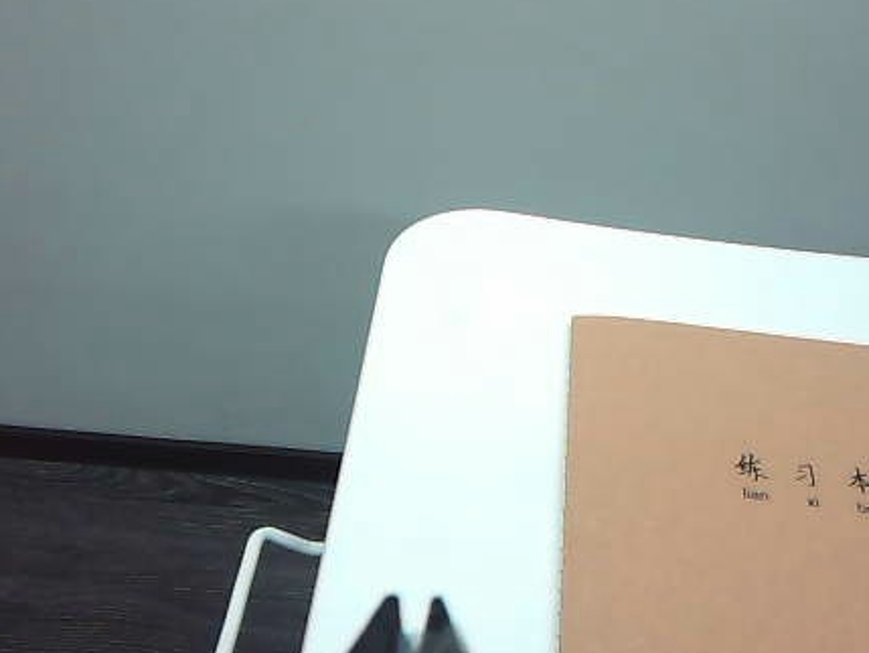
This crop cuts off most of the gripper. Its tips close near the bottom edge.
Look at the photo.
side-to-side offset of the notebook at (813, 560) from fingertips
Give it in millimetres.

About 118 millimetres to the right.

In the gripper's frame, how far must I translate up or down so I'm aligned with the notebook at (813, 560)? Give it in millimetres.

It's 170 millimetres down.

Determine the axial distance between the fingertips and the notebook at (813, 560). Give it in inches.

That'd be 6.7 inches.

